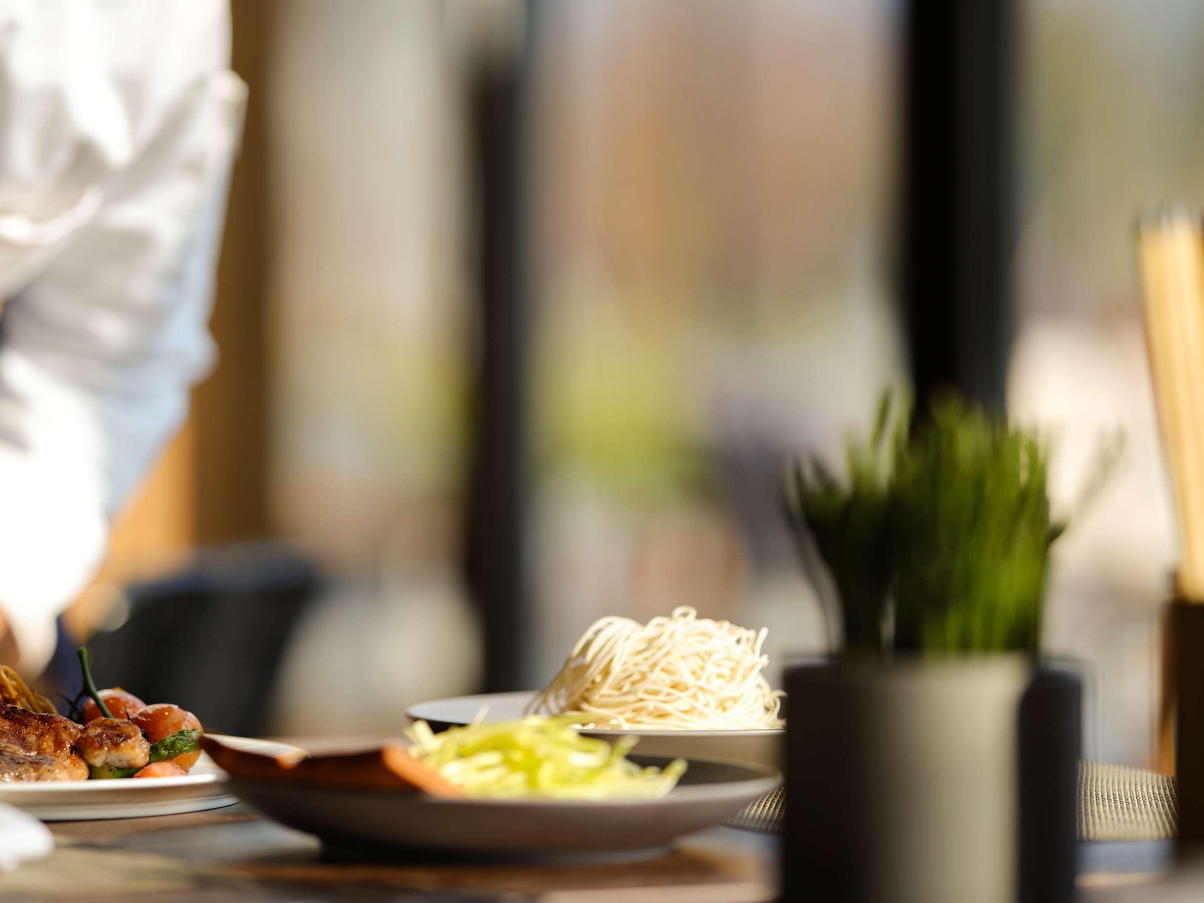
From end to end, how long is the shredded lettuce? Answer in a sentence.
It comes to about 110 millimeters.
